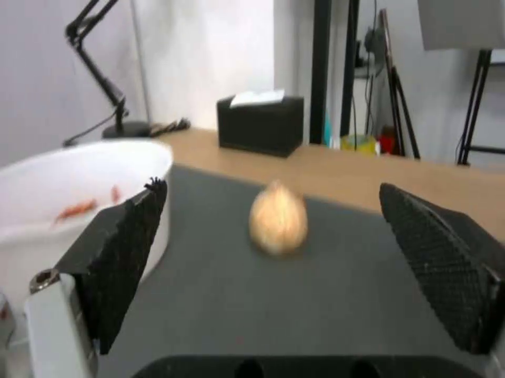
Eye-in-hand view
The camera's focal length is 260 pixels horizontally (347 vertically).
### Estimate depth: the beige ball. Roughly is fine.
31 cm

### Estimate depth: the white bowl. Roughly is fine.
36 cm

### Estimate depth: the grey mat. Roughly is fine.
27 cm

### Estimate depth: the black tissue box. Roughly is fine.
61 cm

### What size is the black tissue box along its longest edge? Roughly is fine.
22 cm

